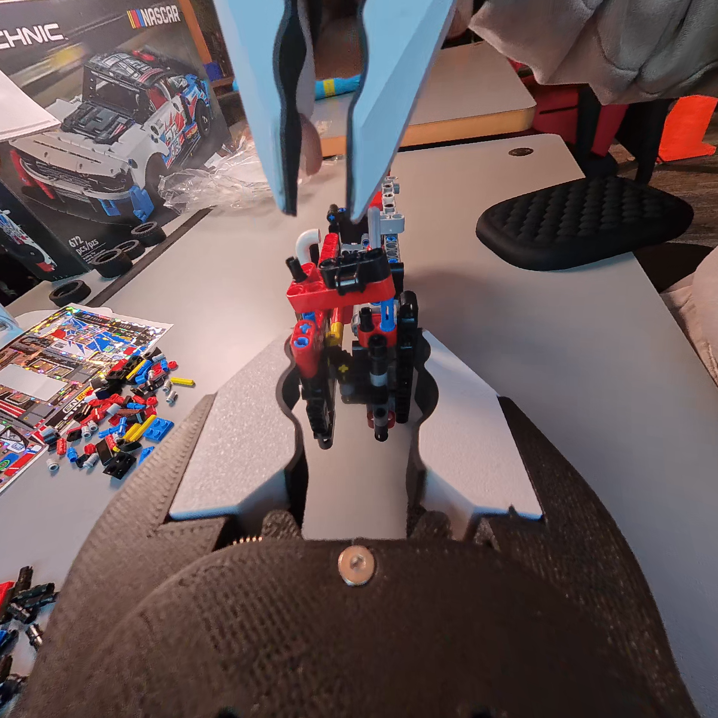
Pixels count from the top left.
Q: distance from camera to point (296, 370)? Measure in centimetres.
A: 10.8 centimetres
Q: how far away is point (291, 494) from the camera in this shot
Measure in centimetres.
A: 7.4 centimetres
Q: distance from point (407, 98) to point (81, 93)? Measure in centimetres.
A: 57.1 centimetres
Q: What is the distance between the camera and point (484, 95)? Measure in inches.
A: 23.7 inches
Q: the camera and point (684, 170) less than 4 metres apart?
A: yes
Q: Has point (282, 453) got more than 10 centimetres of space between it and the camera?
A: no
